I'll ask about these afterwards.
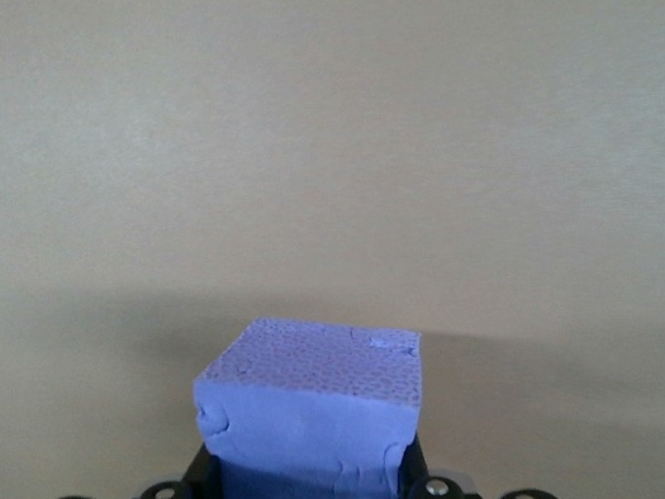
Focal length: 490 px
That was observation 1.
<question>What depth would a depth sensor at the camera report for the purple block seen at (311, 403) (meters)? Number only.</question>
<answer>0.123</answer>
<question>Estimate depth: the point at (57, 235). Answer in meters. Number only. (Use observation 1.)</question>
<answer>0.287</answer>
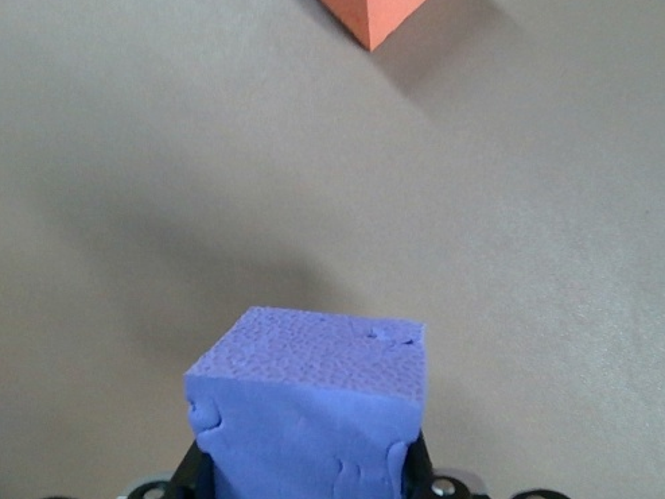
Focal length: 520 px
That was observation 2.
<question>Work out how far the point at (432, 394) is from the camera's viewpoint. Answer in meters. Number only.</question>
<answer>0.257</answer>
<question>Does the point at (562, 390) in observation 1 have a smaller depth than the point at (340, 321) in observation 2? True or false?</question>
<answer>false</answer>
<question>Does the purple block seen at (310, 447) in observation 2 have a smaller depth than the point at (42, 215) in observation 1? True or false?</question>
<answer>true</answer>
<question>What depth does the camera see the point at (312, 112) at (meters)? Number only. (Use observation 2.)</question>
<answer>0.263</answer>
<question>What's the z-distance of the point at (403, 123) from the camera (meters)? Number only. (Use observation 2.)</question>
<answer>0.258</answer>
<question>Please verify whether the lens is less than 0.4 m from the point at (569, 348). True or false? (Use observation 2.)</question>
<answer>true</answer>
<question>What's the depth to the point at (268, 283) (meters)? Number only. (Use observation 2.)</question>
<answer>0.266</answer>
